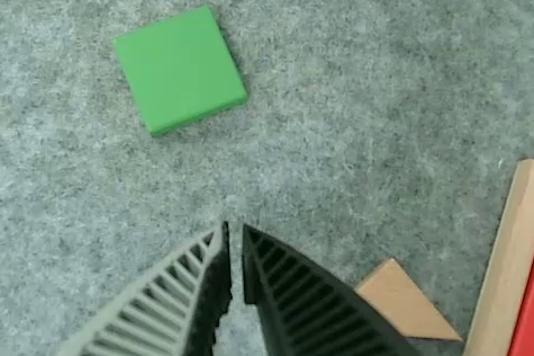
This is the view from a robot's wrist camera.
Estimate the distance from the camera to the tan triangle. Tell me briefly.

The depth is 6.5 inches.

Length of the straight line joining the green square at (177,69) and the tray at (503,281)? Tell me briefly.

roughly 5.0 inches

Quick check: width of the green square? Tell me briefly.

I'd say 1.4 inches.

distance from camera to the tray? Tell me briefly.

The camera is 6.5 inches from the tray.

